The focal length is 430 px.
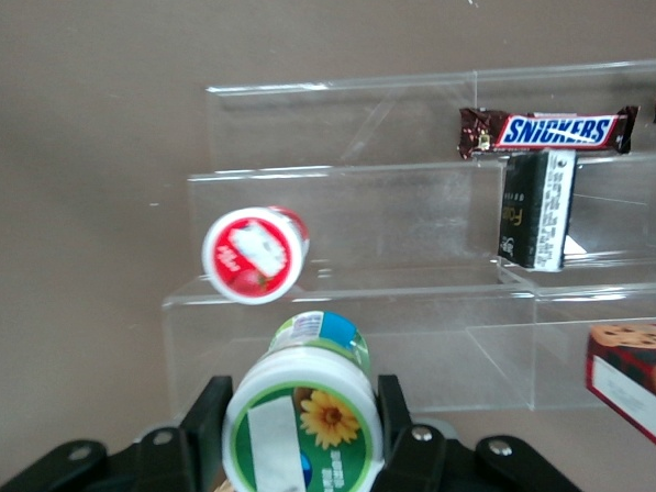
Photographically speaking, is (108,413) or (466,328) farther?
(108,413)

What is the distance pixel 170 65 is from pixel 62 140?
0.127 m

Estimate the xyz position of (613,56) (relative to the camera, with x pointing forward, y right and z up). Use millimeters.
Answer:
(379, 260, 173)

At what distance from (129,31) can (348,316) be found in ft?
1.098

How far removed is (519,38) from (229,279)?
0.340 metres

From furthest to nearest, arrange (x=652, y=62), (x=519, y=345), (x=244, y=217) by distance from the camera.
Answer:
(x=652, y=62) > (x=519, y=345) > (x=244, y=217)

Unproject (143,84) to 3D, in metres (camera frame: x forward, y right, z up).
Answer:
(0.393, -0.172, 0.151)

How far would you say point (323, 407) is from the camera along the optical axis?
137mm

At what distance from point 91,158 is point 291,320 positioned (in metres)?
0.308

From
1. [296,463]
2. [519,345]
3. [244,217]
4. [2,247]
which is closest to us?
[296,463]

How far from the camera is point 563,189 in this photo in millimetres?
257

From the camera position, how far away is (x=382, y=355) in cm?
27.2

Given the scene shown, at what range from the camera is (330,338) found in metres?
0.183

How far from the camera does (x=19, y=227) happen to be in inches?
16.25

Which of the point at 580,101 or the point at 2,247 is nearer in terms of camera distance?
the point at 580,101

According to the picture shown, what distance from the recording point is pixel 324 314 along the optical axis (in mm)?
210

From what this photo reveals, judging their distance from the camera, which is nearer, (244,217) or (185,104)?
(244,217)

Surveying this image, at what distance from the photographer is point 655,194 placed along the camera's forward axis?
0.375m

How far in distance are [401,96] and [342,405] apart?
0.321 meters

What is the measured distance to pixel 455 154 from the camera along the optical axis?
0.393 m

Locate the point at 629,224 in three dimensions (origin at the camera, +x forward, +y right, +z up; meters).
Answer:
(0.381, 0.275, 0.020)

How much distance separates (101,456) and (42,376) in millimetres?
413

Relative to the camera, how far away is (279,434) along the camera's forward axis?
0.450 ft
